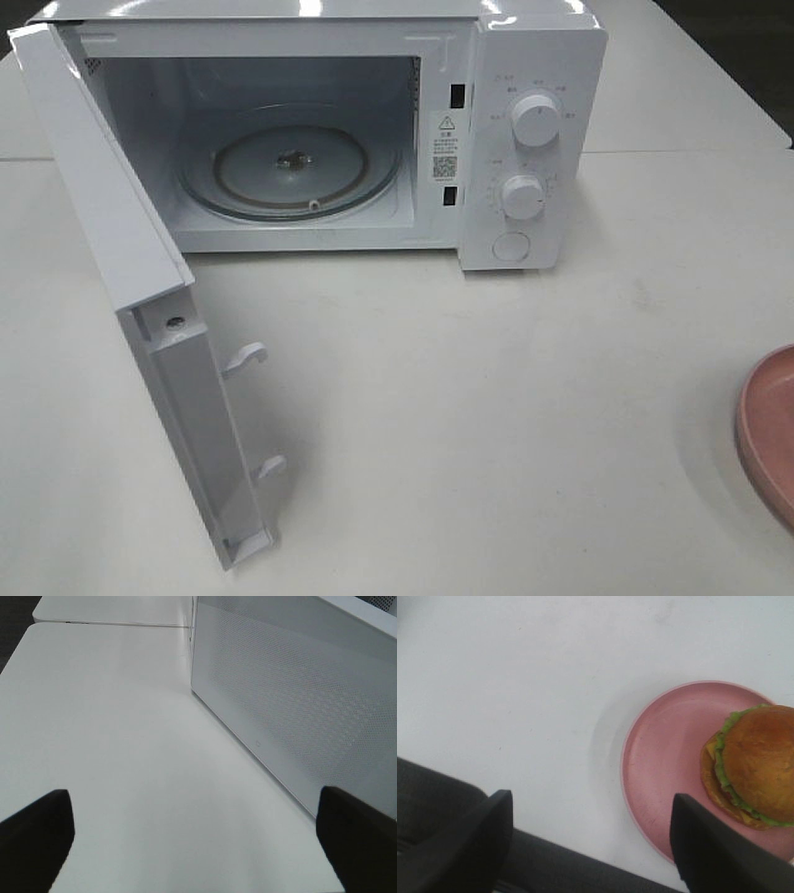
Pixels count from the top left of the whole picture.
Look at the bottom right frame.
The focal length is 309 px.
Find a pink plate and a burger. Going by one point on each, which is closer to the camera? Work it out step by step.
Pink plate: at (664, 763), depth ≈ 33.3 cm
Burger: at (754, 763), depth ≈ 25.9 cm
Depths: 25.9 < 33.3
Answer: burger
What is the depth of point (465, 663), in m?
0.370
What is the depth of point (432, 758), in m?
0.335
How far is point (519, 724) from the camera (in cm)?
34.9
